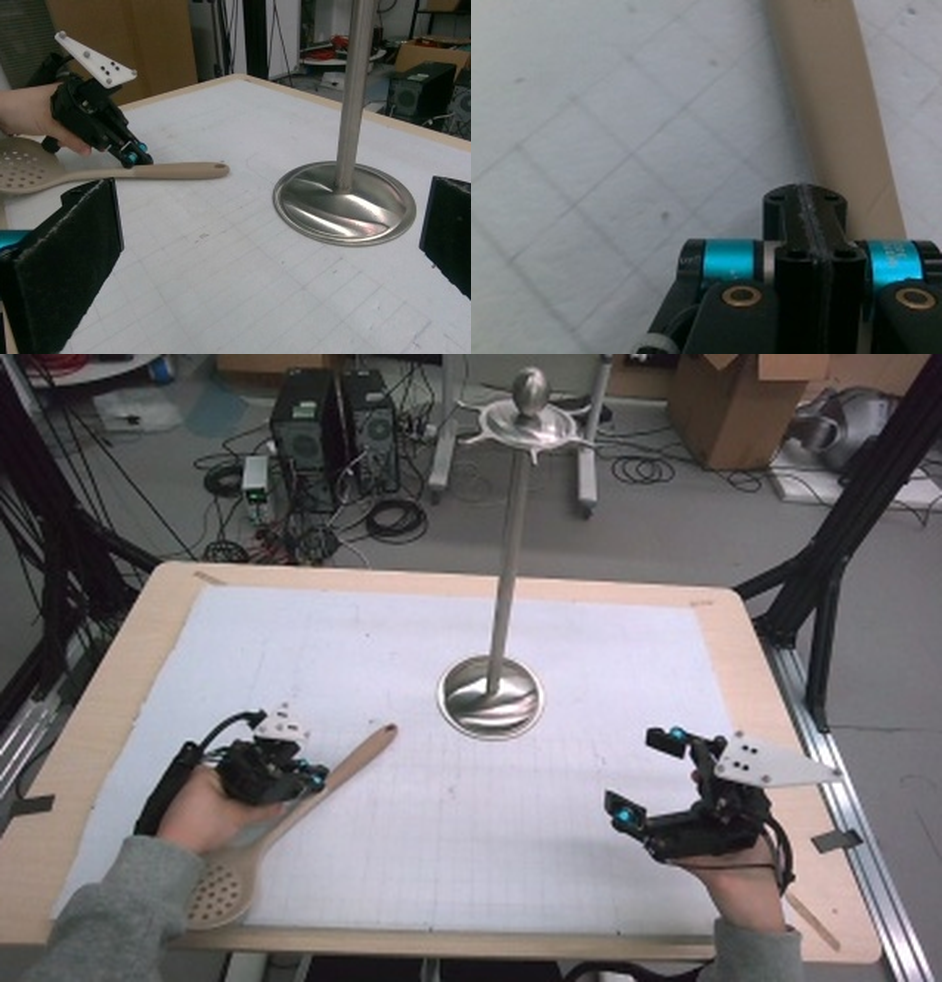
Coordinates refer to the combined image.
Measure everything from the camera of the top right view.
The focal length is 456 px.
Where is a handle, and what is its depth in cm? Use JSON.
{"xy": [836, 87], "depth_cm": 9.8}
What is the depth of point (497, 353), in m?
0.104
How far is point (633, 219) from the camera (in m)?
0.115
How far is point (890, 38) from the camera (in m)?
0.135
